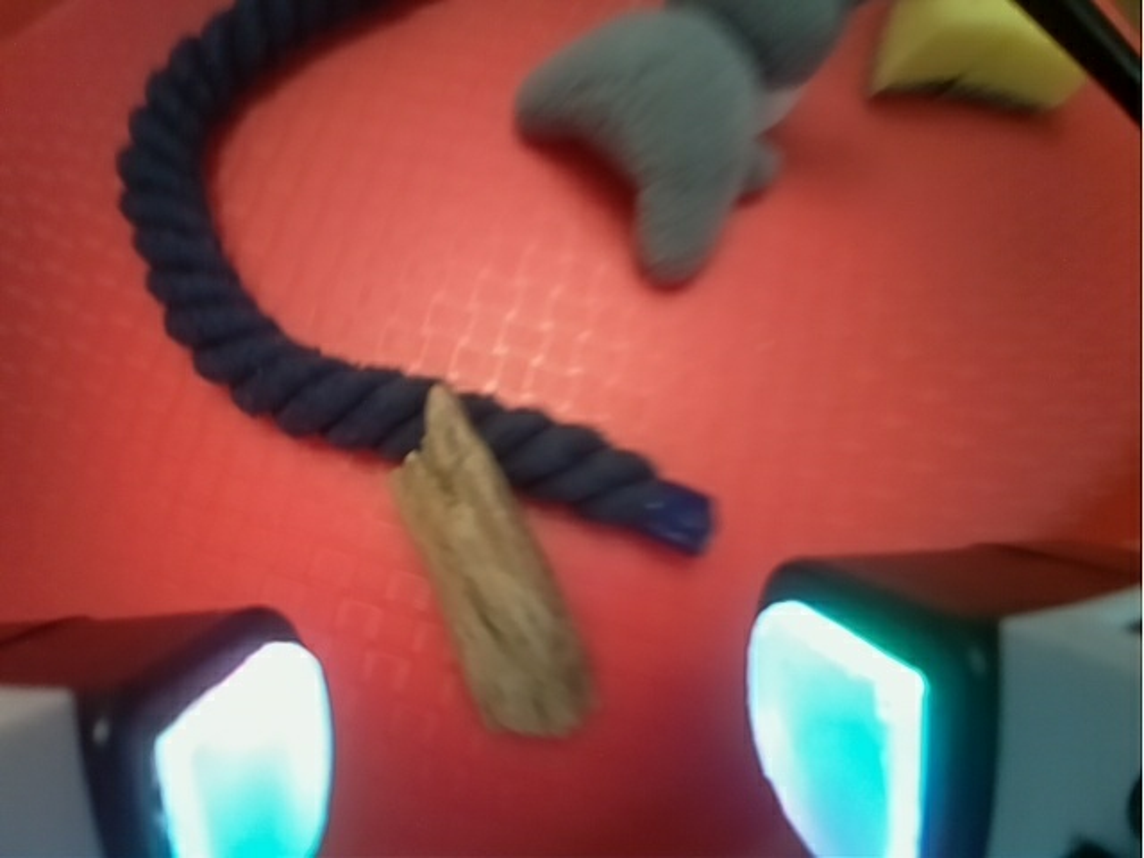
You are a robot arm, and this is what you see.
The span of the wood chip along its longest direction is 5.9 centimetres.
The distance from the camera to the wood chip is 10.0 centimetres.
